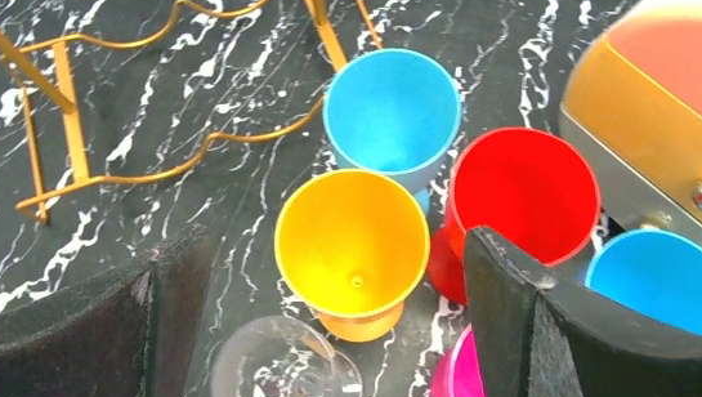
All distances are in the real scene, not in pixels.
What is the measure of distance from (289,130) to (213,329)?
0.181 meters

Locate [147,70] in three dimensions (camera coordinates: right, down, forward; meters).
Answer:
(-0.198, -0.125, 0.542)

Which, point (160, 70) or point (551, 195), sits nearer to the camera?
point (551, 195)

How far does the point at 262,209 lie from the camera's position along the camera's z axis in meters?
0.490

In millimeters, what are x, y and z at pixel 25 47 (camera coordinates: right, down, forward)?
(-302, -140, 514)

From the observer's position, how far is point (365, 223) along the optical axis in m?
0.367

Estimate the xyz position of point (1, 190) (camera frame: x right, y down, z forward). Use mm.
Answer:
(-313, -8, 505)

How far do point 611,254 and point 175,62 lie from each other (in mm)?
427

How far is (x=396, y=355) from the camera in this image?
0.444 metres

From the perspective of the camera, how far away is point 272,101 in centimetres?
52.5

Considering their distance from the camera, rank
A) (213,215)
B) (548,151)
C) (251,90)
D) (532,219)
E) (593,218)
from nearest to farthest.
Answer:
(593,218), (548,151), (532,219), (213,215), (251,90)

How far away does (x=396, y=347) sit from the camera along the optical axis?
1.462 ft

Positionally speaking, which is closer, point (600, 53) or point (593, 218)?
point (593, 218)

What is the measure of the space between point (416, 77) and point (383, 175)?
81mm

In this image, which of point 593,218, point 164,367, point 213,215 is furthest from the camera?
point 213,215

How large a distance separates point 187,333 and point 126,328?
0.036 metres

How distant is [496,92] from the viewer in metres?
0.520

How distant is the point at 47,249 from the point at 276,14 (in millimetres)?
304

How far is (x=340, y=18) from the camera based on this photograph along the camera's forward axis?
555mm

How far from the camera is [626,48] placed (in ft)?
1.061

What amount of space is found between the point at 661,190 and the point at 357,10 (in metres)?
0.330

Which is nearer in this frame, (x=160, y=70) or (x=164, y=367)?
(x=164, y=367)

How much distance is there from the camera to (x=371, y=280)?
1.331 feet
